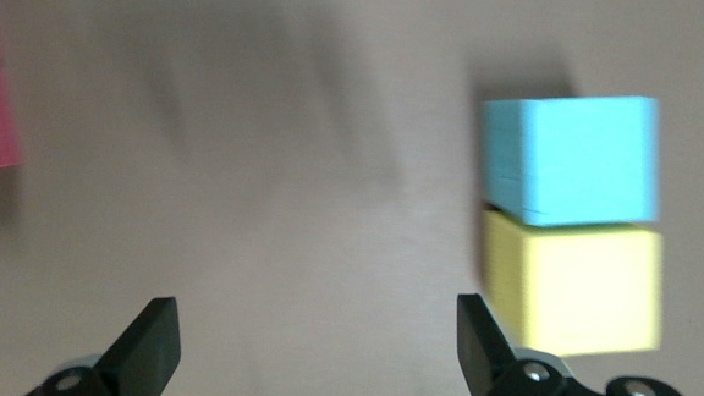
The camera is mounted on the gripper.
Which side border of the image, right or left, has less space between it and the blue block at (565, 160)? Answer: right
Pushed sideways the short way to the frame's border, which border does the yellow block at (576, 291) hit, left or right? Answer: right
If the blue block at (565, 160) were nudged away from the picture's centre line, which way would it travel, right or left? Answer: right
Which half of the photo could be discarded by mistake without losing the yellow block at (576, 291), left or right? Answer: left
